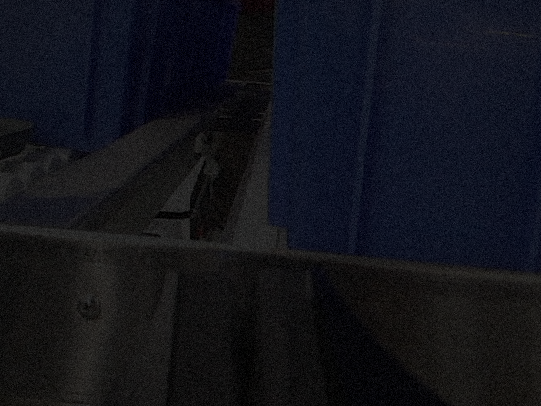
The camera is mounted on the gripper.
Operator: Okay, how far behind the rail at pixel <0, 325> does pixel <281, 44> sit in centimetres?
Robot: 3.3cm
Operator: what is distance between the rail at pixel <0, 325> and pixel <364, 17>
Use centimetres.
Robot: 17.1cm
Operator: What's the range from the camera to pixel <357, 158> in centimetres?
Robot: 22.7cm
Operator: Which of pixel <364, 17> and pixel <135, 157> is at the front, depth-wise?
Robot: pixel <364, 17>
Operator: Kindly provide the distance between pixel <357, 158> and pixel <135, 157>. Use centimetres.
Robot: 18.1cm
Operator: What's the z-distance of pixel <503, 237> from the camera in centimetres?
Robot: 23.6cm
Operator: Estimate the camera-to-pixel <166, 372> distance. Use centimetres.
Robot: 8.5cm
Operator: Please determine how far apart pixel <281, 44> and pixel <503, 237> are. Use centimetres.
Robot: 11.5cm
